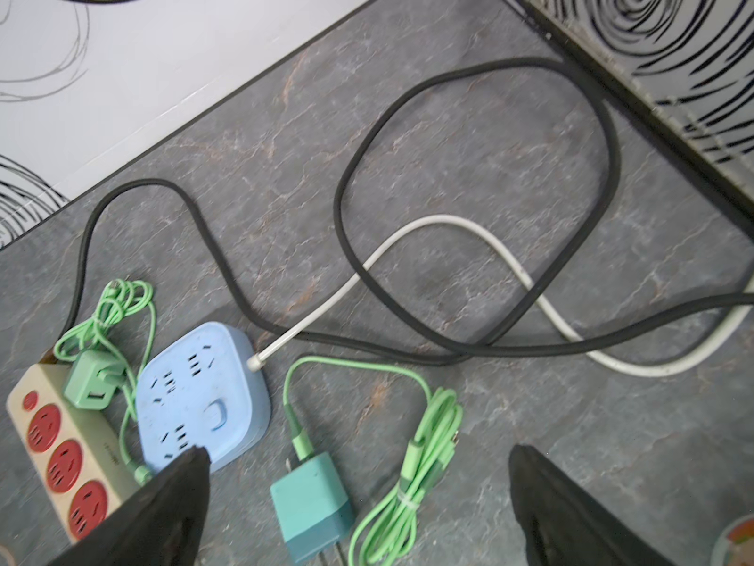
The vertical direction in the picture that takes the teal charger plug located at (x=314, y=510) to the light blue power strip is up.
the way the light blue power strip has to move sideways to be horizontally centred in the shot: right.
